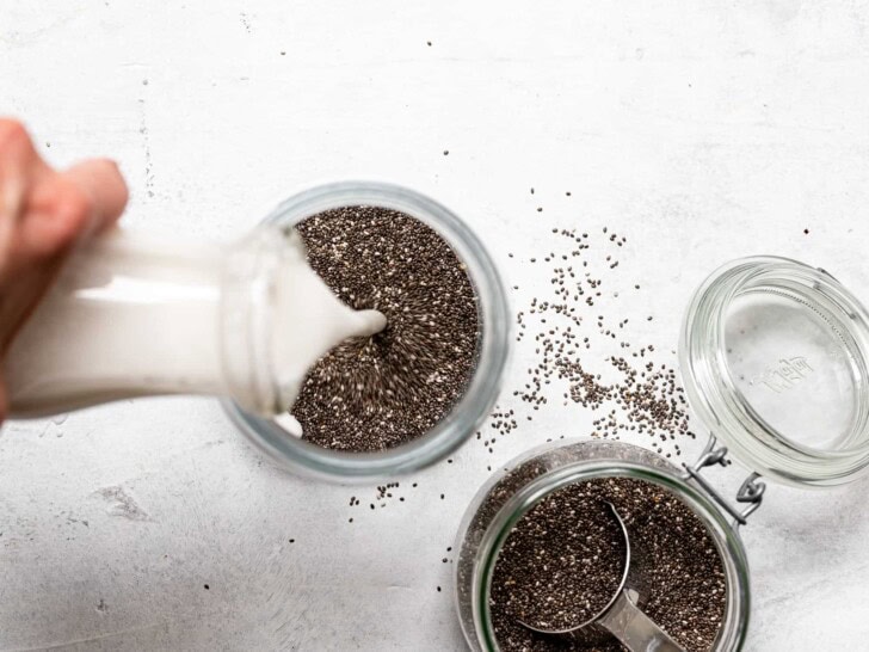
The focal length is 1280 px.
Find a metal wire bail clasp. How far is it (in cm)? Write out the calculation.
Pixel: (744, 492)
Opposite edges: (700, 456), (755, 511)
Size in the image = sqrt((755 - 700)^2 + (511 - 456)^2) = 78 px
True size: about 2.9 cm
Distance = focal length * true size / size in the image = 1280 * 2.9 / 78 = 47.6 cm
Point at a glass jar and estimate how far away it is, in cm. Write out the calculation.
Pixel: (476, 385)
Opposite edges: (362, 480), (433, 201)
Size in the image = sqrt((433 - 362)^2 + (480 - 201)^2) = 288 px
True size: about 10.3 cm
Distance = focal length * true size / size in the image = 1280 * 10.3 / 288 = 45.8 cm
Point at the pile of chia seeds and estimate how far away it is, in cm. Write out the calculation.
Pixel: (412, 334)
Opposite edges: (381, 449), (393, 210)
Size in the image = sqrt((393 - 381)^2 + (449 - 210)^2) = 239 px
True size: about 9.1 cm
Distance = focal length * true size / size in the image = 1280 * 9.1 / 239 = 48.7 cm
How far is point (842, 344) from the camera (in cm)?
53.1
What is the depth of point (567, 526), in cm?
49.4
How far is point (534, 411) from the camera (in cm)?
51.2
